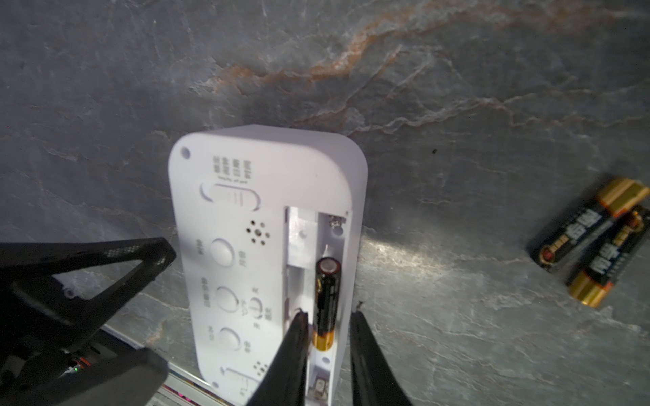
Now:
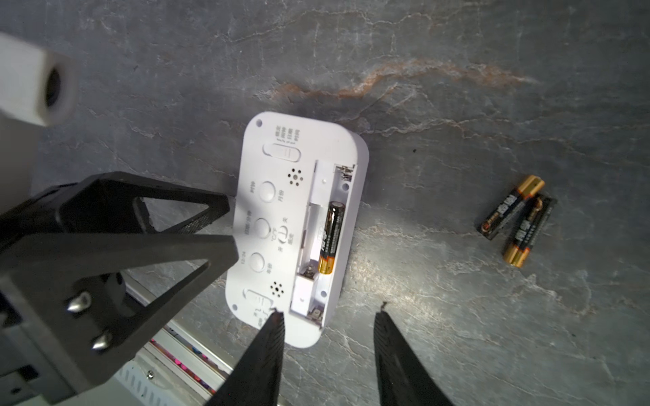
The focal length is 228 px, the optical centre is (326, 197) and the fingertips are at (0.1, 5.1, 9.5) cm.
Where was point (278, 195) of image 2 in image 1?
[239, 258]
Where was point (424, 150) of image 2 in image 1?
[449, 149]
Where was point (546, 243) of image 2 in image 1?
[634, 269]
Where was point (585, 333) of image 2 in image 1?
out of view
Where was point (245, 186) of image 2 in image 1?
[190, 245]
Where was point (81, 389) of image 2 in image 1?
out of view
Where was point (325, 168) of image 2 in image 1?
[302, 217]
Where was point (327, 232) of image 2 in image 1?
[320, 306]
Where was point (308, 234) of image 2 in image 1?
[292, 301]
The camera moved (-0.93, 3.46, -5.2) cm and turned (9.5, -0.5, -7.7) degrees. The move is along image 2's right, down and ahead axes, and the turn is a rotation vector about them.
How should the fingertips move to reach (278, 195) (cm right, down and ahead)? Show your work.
In image 1: (239, 258)
Lens distortion: small
Corrected for the turn = (239, 258) rotated by (-9.5, 0.5, 7.7) degrees = (226, 287)
Parallax in y = 287 - 195 = 92 px
Pixels from centre = 287 - 197 = 90 px
Depth = (focal length · move down - pixels from centre · move ahead) / parallax = (228 · 3.46 - 90 · (-5.2)) / 92 = (788.88 - (-468)) / 92 = 1256.88 / 92 = 13.7 cm
Right of the camera = (x - centre x) · depth / focal length = (278 - 326) · 13.7 / 228 = -2.9 cm
Down from the camera = (y - centre y) · depth / focal length = (195 - 197) · 13.7 / 228 = -0.1 cm
Offset = (right, down, depth) - fingertips = (-2.9, -0.1, 13.7) - (0.1, 5.1, 9.5) = (-3.0, -5.2, 4.2) cm
Between the fingers? no
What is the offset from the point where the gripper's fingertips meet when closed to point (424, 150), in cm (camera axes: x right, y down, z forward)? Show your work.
In image 1: (449, 149)
Lens distortion: small
Corrected for the turn = (449, 149) rotated by (-9.5, 0.5, 7.7) degrees = (452, 204)
Parallax in y = 204 - 150 = 54 px
Pixels from centre = 204 - 197 = 7 px
Depth = (focal length · move down - pixels from centre · move ahead) / parallax = (228 · 3.46 - 7 · (-5.2)) / 54 = (788.88 - (-36.4)) / 54 = 825.28 / 54 = 15.3 cm
Right of the camera ≈ 6.6 cm
Down from the camera ≈ -2.9 cm
Offset = (right, down, depth) - fingertips = (6.6, -2.9, 15.3) - (0.1, 5.1, 9.5) = (6.5, -8.0, 5.8) cm
Between the fingers? no
